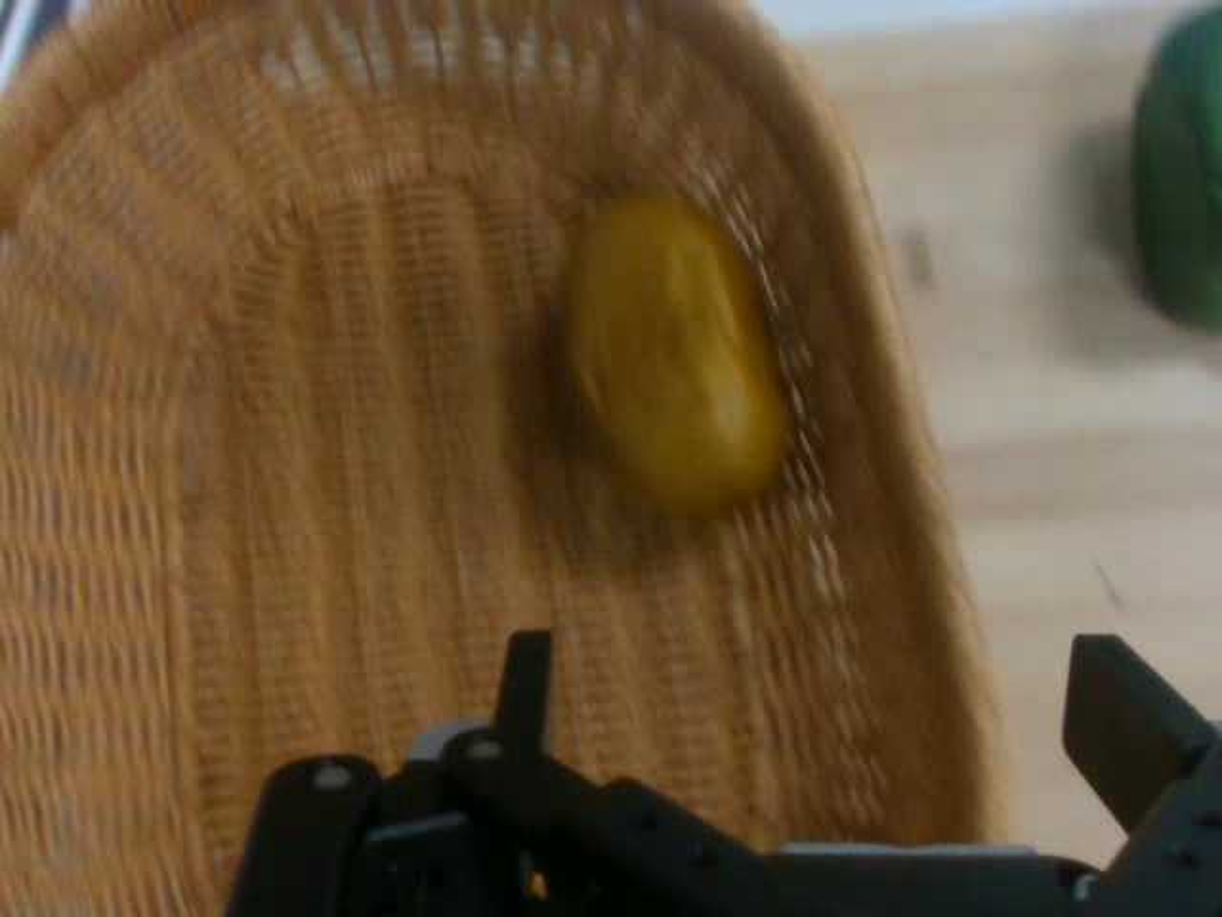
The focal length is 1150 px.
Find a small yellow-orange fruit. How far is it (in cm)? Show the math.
Pixel: (678, 354)
Endpoints: (626, 199), (716, 511)
Size in the image = √((716 - 626)² + (511 - 199)²) = 325 px
Physical size ≈ 9.0 cm
Distance from the camera = focal length · physical size / size in the image = 1150 · 9.0 / 325 = 31.8 cm
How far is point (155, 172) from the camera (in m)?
0.358
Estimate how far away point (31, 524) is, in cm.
34.0
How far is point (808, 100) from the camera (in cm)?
29.6
